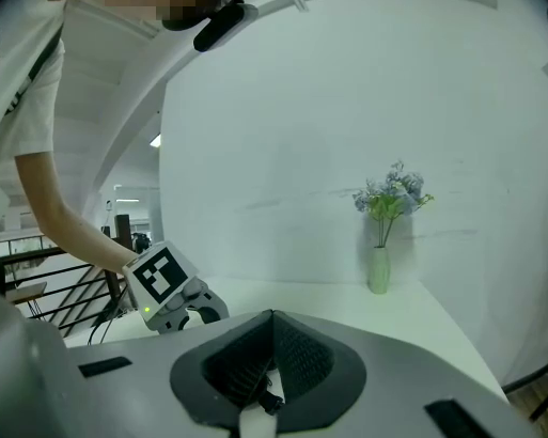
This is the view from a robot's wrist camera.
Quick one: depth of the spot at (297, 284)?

about 48.7 centimetres

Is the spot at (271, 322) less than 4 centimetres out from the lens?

no

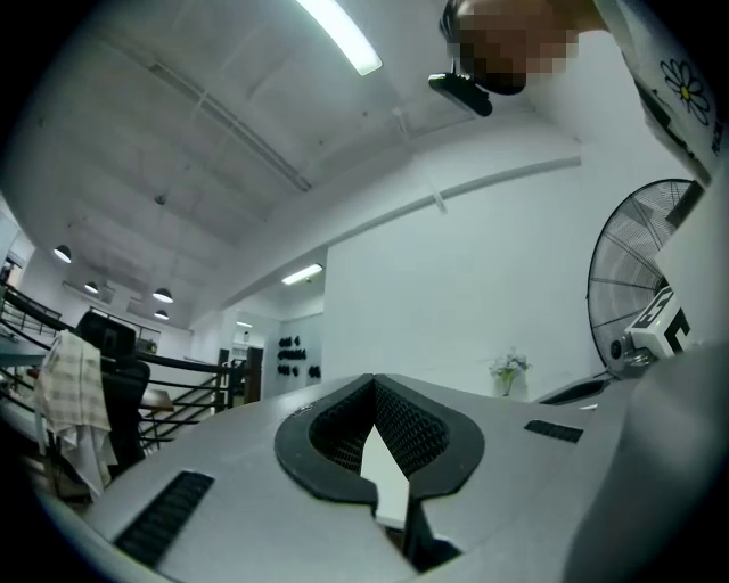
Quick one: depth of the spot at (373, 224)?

about 133.3 centimetres

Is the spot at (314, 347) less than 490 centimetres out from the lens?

yes

